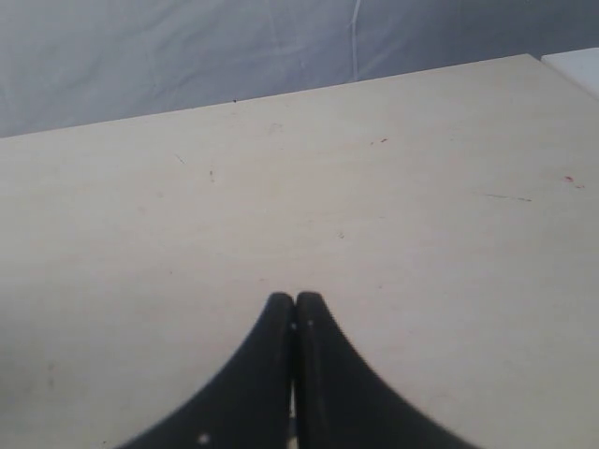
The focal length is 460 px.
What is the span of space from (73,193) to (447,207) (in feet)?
1.316

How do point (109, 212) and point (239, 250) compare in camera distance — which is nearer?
point (239, 250)

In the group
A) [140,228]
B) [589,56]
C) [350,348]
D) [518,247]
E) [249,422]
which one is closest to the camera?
[249,422]

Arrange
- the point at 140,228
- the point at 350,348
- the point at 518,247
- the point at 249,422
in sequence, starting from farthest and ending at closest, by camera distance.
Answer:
the point at 140,228, the point at 518,247, the point at 350,348, the point at 249,422

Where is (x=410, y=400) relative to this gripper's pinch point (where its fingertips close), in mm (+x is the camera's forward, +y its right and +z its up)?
(159, 68, -86)

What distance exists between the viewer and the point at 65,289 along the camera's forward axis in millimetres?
398

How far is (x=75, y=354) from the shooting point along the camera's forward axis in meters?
0.342

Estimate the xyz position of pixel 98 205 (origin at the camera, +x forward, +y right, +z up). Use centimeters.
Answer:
(49.5, -21.3, 0.0)

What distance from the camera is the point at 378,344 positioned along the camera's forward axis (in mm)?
313

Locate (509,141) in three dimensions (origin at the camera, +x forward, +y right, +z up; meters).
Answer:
(0.488, 0.222, 0.067)

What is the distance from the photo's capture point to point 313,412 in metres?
0.068

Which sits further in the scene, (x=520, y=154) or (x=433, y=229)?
(x=520, y=154)

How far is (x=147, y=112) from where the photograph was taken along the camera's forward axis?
77.1 centimetres

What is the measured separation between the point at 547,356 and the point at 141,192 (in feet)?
1.327

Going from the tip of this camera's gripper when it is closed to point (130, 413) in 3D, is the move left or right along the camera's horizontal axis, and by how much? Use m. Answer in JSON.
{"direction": "left", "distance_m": 0.107}

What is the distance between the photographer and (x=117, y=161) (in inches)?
22.37

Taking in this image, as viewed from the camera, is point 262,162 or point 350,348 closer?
point 350,348

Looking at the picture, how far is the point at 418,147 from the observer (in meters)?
0.502

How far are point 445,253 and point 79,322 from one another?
29.5cm

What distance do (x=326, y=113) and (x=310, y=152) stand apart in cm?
9.8

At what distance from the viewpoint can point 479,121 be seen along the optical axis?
20.91 inches

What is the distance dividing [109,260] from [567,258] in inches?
14.96

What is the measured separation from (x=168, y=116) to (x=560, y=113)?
1.628 ft

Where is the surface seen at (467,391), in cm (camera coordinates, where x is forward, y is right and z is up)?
(27.9, 10.1, -11.2)

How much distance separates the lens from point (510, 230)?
1.255ft

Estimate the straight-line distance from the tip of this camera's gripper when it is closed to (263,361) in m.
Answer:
0.038

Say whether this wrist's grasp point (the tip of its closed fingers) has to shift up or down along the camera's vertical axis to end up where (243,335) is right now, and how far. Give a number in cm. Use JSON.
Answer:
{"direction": "down", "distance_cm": 6.2}
